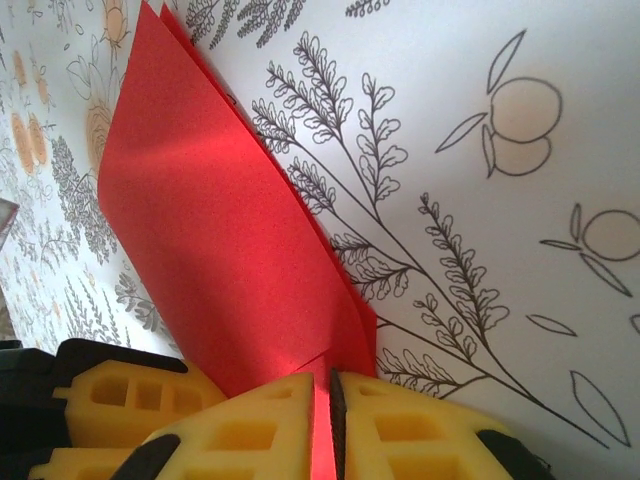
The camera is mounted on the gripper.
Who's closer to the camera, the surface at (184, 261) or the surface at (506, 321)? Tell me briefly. The surface at (506, 321), by the look of it.
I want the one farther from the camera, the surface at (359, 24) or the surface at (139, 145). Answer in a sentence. My answer is the surface at (139, 145).
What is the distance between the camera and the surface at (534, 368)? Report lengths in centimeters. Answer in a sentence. It's about 6.1 cm away.
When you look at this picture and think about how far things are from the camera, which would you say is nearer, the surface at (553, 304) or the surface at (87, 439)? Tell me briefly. The surface at (553, 304), it seems.
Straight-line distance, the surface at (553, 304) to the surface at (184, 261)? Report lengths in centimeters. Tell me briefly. roughly 10.8 cm
